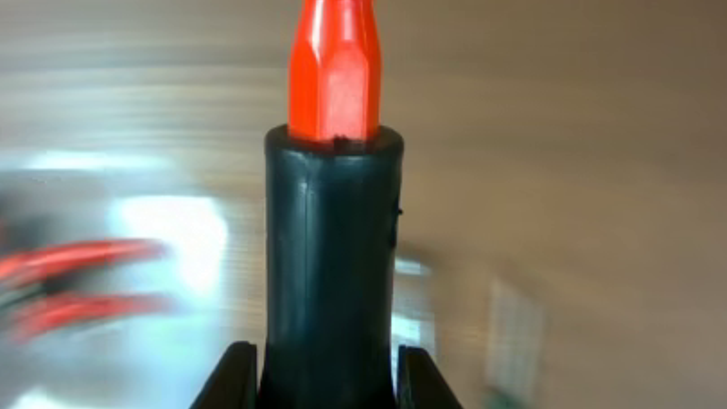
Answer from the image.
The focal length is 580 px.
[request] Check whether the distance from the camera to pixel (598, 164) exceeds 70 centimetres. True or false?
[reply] false
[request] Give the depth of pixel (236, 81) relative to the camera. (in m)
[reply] 0.340 metres
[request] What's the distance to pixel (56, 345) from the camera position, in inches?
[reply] 14.1 inches
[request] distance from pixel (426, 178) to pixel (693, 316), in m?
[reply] 0.143 metres
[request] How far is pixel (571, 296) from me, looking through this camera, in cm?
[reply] 30.0 centimetres
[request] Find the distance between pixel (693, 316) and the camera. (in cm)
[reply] 28.9 centimetres
